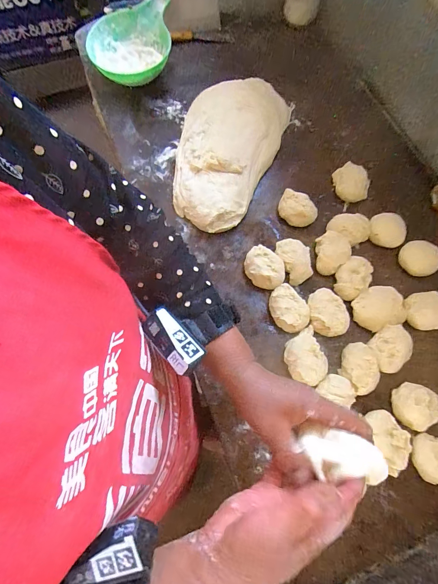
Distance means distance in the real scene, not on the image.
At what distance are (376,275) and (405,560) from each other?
48.9 cm

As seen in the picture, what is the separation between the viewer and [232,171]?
26.28 inches

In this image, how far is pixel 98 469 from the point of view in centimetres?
23.1

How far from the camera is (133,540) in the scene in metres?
0.234

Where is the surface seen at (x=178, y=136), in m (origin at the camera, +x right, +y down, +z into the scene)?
(-0.097, -0.379, 0.772)

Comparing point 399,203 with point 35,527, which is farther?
point 399,203

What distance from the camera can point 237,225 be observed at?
0.670 meters

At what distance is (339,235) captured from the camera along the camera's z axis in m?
0.655

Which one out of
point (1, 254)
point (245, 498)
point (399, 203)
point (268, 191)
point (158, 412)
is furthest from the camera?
point (399, 203)

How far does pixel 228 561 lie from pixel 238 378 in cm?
14.3

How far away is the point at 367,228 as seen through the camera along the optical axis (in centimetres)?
65.9

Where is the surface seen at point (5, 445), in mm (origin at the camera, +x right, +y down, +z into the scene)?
(-115, 83, 171)

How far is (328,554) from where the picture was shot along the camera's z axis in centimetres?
50.4

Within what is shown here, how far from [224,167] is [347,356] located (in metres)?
0.446

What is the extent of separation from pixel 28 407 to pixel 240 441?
42.1 centimetres

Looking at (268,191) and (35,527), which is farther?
(268,191)

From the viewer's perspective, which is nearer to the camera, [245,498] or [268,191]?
[245,498]

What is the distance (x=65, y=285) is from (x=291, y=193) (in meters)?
0.567

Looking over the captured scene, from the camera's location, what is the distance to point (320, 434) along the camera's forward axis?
31.3 centimetres

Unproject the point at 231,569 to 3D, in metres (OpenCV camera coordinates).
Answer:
(0.009, 0.203, 0.232)

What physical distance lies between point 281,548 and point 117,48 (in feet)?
3.422

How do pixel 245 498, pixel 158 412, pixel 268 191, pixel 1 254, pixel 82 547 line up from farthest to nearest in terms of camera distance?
pixel 268 191, pixel 158 412, pixel 245 498, pixel 82 547, pixel 1 254

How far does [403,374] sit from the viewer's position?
599 millimetres
